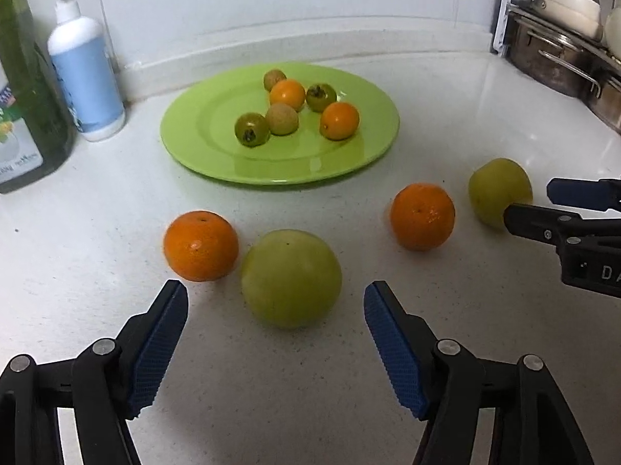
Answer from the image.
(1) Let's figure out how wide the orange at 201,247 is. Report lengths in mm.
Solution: 41 mm
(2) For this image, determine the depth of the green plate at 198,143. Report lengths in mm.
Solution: 253 mm
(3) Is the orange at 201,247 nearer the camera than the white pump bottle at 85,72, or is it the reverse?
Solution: the orange
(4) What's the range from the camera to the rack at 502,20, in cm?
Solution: 44.1 cm
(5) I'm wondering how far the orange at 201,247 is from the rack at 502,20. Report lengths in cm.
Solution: 70.6 cm
